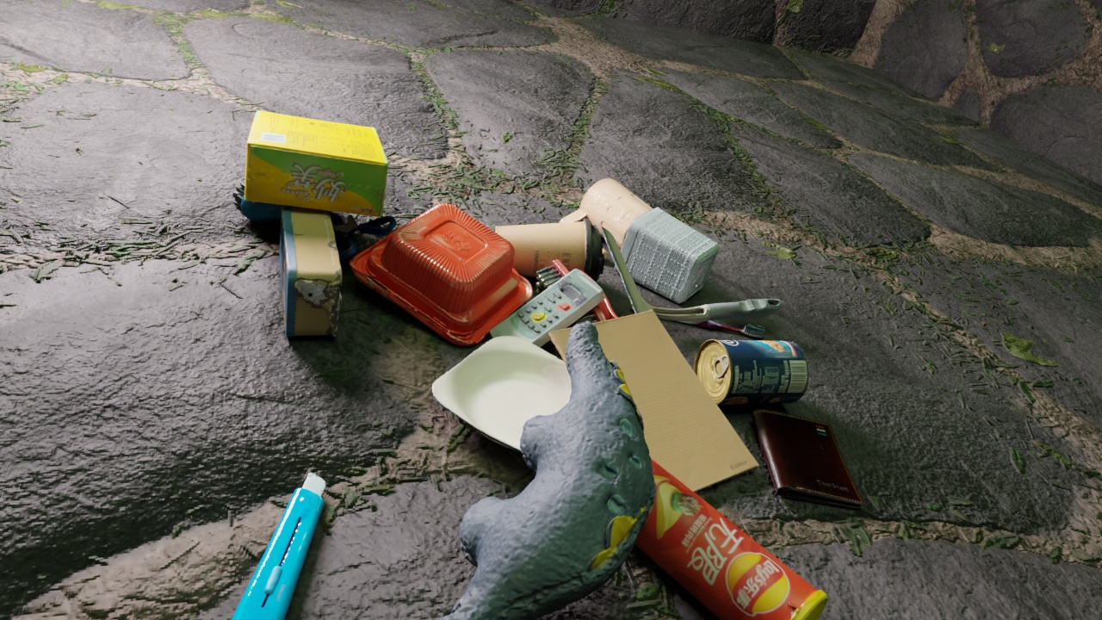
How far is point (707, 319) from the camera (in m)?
1.049
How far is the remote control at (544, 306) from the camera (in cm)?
91.3
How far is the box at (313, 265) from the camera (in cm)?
88.8
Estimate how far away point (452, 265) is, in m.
0.908
